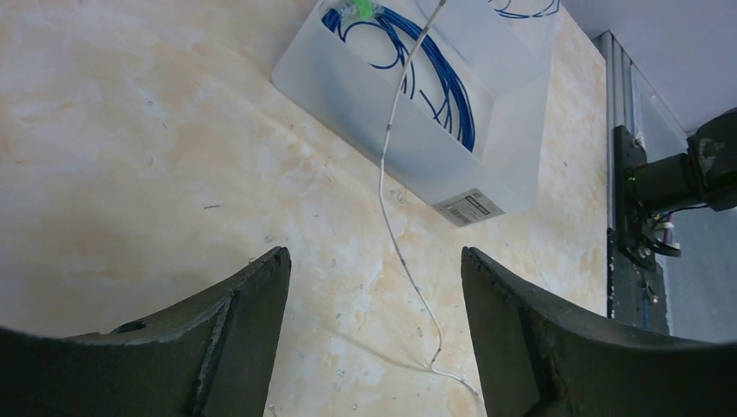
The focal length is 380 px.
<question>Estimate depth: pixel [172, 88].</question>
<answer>0.184 m.</answer>
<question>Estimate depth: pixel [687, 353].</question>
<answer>0.041 m.</answer>
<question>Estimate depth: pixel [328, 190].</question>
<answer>0.220 m.</answer>
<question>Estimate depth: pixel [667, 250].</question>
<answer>0.421 m.</answer>
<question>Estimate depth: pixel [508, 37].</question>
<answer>0.296 m.</answer>
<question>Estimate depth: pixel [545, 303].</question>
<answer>0.090 m.</answer>
